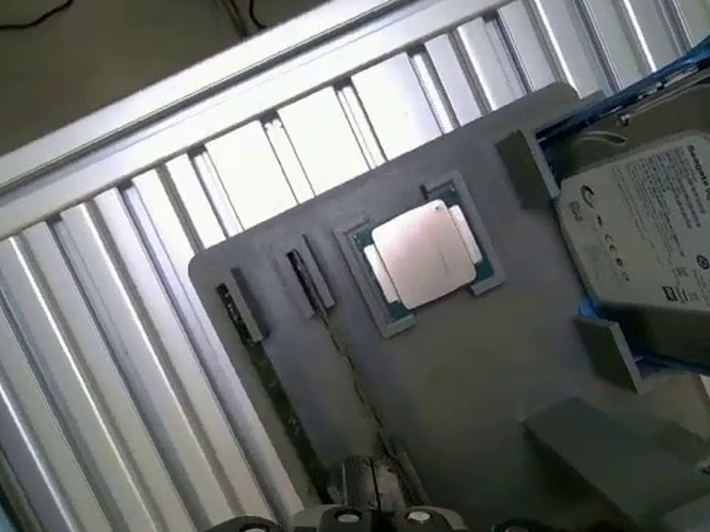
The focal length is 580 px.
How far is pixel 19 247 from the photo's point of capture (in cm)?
28.1

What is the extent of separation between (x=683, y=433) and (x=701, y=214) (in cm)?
14.6

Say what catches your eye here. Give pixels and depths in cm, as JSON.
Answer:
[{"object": "hard drive", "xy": [678, 233], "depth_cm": 19.5}, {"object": "processor chip", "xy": [426, 251], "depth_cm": 26.8}, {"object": "slatted table", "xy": [126, 321], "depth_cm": 28.4}, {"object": "grey parts holder", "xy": [474, 365], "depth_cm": 28.4}, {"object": "ram", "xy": [280, 386], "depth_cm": 27.3}]

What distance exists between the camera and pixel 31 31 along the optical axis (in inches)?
43.77

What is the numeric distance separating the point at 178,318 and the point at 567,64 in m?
0.231

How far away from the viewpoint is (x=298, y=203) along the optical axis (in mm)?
287

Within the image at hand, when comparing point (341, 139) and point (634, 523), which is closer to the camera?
point (634, 523)

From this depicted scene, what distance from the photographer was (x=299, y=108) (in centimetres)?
28.6

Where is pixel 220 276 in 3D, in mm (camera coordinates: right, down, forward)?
(-60, 5, 256)

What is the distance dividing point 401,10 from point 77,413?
10.31 inches

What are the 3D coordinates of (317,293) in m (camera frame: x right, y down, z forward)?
(-0.017, 0.012, 0.254)

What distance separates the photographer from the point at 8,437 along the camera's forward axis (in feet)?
0.922

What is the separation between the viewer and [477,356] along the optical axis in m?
0.284

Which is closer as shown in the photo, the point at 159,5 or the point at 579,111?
the point at 579,111

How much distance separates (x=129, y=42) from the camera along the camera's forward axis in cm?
111.5

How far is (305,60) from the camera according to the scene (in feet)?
0.951

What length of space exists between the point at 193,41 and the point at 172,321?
0.978 meters

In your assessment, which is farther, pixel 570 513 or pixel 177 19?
pixel 177 19
